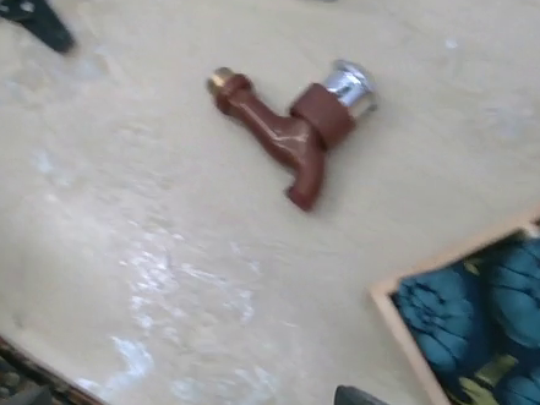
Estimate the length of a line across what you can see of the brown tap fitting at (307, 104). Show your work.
True size ~ 7.2 cm
Opposite edges: (260, 142), (356, 66)
Size in the image = sqrt((356 - 260)**2 + (142 - 66)**2) = 122 px
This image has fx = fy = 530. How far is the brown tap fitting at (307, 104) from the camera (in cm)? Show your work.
Distance = focal length * true size / size in the image = 530 * 7.2 / 122 = 31.3 cm
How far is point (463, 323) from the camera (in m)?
0.25
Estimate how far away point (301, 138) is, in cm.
31.8
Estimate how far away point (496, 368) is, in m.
0.24
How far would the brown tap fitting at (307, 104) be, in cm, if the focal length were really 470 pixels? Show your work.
Distance = focal length * true size / size in the image = 470 * 7.2 / 122 = 27.7 cm
